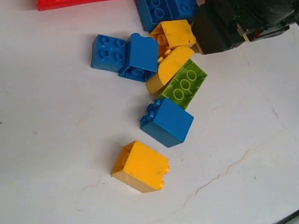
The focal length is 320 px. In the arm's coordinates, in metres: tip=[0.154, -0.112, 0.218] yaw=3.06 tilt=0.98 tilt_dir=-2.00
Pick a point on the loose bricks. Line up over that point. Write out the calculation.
Loose bricks: at (167, 81)
Where the gripper would land: (41, 214)
Gap right in the image ≈ 0.106 m
Gap up in the image ≈ 0.126 m
Image right, in the arm's axes = (cos(yaw), sin(yaw)) = (cos(3.06), sin(3.06)) = (-0.997, 0.082)
Image up, in the arm's axes = (-sin(yaw), cos(yaw)) = (-0.082, -0.997)
Move = gap right · image right + gap up · image up = 0.106 · (-0.997, 0.082) + 0.126 · (-0.082, -0.997) = (-0.116, -0.117) m
New position = tip + move = (0.154, -0.112) + (-0.116, -0.117) = (0.038, -0.229) m
Distance to move = √((-0.116)² + (-0.117)²) = 0.165 m
Lined up before moving (within 0.02 m)? 0.165 ≥ 0.02, so no
